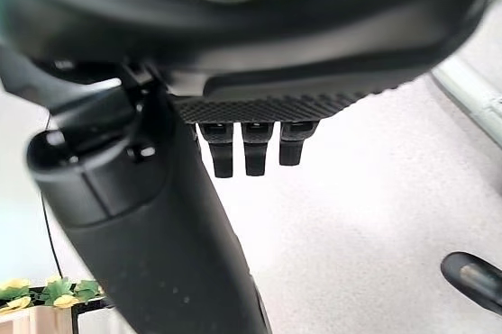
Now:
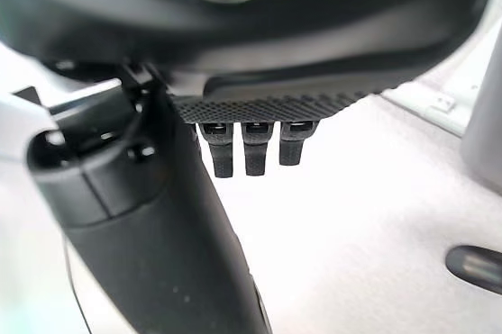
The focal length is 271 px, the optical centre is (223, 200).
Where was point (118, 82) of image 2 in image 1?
on the gripper
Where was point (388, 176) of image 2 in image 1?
[417, 168]
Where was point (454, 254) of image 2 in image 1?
[452, 259]
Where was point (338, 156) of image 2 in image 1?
[371, 134]
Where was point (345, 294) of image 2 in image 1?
[332, 272]
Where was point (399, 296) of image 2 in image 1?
[385, 287]
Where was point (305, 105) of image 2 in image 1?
on the gripper
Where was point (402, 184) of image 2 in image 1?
[427, 179]
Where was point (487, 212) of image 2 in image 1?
[500, 228]
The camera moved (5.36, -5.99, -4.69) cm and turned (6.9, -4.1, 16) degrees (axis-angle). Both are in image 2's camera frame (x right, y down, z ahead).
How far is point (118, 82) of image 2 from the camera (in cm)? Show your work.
Match in image 1: it moves with the camera, so can't triangulate
Depth: about 5.5 cm
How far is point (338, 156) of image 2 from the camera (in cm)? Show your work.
Match in image 1: (371, 134)
Lens distortion: small
Corrected for the turn = (371, 134) rotated by (-6.9, 4.1, -16) degrees = (372, 125)
Disparity in x = 372 - 338 = 34 px
Pixels from centre = 372 - 223 = 149 px
Depth = (focal length * move right - pixels from centre * move ahead) / disparity = (271 * 5.36 - 149 * (-4.69)) / 34 = (1452.56 - (-698.81)) / 34 = 2151.37 / 34 = 63.3 cm
